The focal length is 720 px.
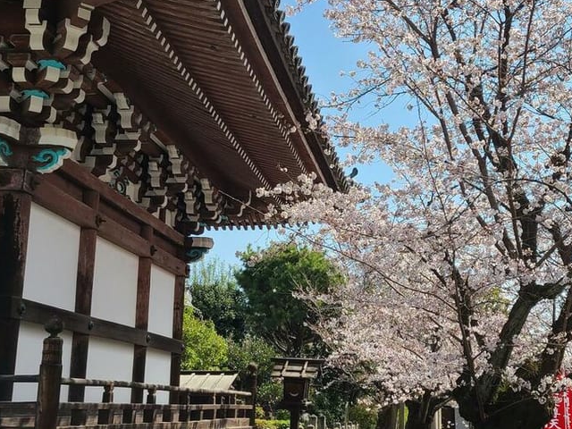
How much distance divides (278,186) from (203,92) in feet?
8.66

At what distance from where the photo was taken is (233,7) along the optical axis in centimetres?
671

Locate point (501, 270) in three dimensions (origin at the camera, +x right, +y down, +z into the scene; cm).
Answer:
(250, 65, 819)

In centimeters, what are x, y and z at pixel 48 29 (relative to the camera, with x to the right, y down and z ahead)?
(-206, -163, 659)

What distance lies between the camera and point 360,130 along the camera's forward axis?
9.54 m

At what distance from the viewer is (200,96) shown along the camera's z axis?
8544mm

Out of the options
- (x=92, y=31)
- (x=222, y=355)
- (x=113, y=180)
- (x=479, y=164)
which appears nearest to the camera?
(x=92, y=31)

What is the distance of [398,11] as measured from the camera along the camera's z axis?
28.4 ft

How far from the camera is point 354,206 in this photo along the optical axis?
926cm

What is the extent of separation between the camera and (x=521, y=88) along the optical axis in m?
8.15

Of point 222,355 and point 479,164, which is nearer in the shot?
point 479,164

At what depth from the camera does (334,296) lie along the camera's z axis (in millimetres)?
16552

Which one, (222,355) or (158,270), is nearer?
(158,270)

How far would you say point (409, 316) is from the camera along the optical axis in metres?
11.2

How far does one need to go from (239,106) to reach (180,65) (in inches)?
49.5

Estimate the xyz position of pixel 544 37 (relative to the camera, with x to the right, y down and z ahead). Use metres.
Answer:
(3.08, -2.10, 8.42)

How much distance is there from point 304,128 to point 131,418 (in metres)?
4.20

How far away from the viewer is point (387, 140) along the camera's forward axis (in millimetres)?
9245

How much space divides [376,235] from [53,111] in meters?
3.82

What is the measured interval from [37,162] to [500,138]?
502 cm

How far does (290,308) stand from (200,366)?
15.2 feet

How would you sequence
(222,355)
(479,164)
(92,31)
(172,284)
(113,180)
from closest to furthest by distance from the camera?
(92,31)
(479,164)
(113,180)
(172,284)
(222,355)

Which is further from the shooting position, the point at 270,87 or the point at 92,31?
the point at 270,87
